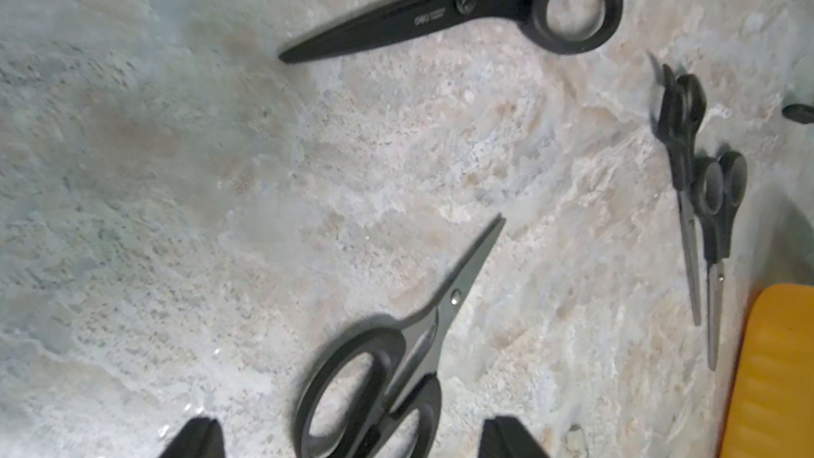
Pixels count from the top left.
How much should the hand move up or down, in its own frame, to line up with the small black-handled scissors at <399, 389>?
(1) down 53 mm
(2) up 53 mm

(1)

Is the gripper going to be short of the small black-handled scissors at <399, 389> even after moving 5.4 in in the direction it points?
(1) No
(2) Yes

(1)

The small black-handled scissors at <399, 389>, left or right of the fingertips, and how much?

Right 17 mm.

